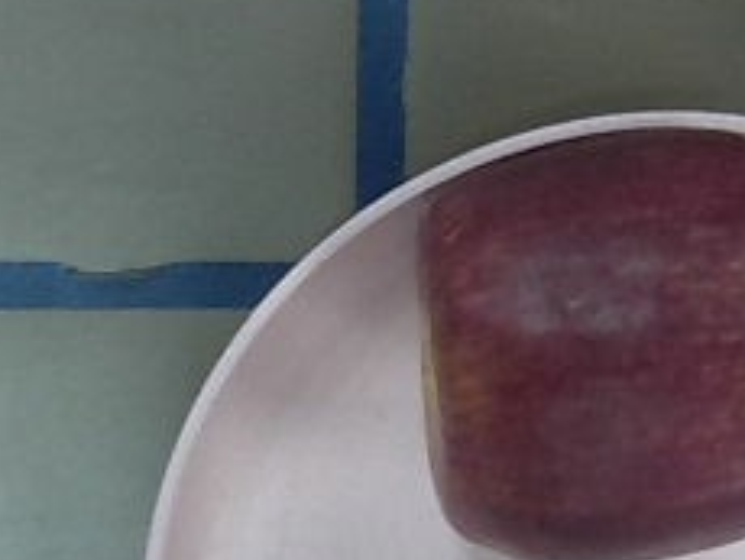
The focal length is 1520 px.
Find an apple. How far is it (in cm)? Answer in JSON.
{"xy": [636, 390], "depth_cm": 22.7}
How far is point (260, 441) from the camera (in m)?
0.296
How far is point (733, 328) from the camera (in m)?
0.228
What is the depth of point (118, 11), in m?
0.293
